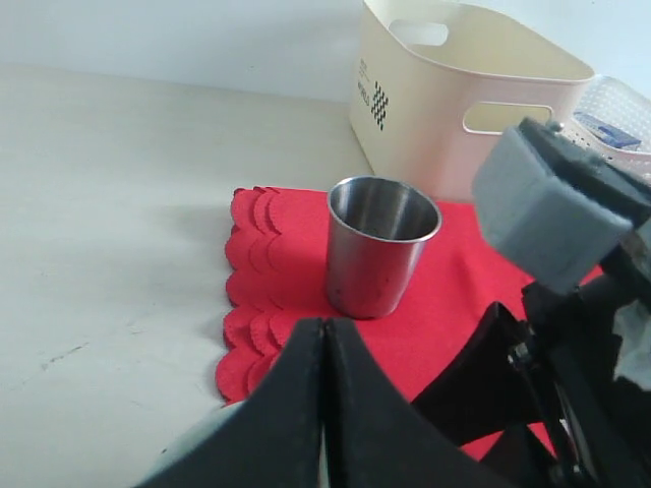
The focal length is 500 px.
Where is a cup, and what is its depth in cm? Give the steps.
Location: (382, 221)
Edges: (382, 315), (385, 179)
Size in the image = √((385 - 382)² + (315 - 179)²) = 136 px
Real size ≈ 9.6 cm
Distance = focal length · real size / size in the image = 500 · 9.6 / 136 = 35.3 cm
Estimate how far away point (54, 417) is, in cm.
27.3
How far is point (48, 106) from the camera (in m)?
0.54
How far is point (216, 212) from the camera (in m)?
0.44
